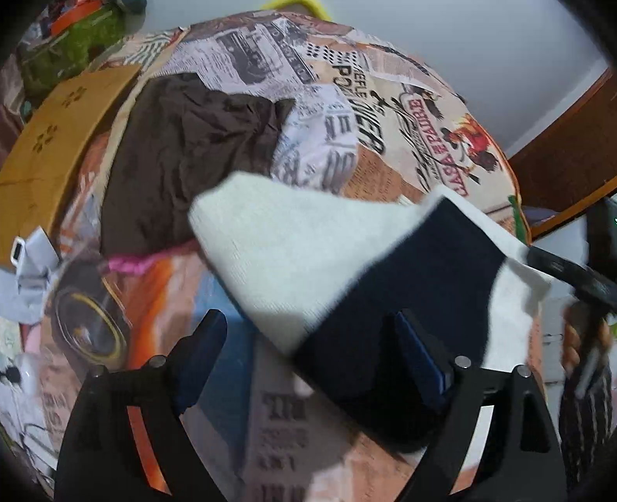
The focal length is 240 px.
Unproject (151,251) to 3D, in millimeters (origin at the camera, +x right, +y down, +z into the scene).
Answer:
(-148, 1, 191)

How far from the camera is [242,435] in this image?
0.11m

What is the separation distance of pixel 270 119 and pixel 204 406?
0.997 feet

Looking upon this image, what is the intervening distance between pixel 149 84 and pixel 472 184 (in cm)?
57.1

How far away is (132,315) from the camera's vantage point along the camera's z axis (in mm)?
191

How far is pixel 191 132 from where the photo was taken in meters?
0.22

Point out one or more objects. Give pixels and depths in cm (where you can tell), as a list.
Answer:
- ochre wooden board (48, 145)
- printed bed cover (347, 114): 26.8 cm
- pink strip (129, 265): 19.2 cm
- crumpled brown garment (184, 153): 21.3 cm
- navy band (412, 283)

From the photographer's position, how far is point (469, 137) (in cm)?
41.8

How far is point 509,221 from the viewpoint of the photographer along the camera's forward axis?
36.3cm

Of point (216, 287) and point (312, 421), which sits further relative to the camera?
point (216, 287)

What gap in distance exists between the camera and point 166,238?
190 mm

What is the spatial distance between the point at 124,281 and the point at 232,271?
16.0 cm

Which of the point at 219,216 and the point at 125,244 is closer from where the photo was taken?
the point at 219,216

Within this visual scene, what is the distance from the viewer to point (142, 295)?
0.19 m

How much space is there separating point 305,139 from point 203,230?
173 millimetres

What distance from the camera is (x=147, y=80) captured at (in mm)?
196

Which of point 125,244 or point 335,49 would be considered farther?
point 335,49

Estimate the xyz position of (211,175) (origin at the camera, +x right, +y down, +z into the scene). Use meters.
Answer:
(-0.088, -0.068, 0.197)
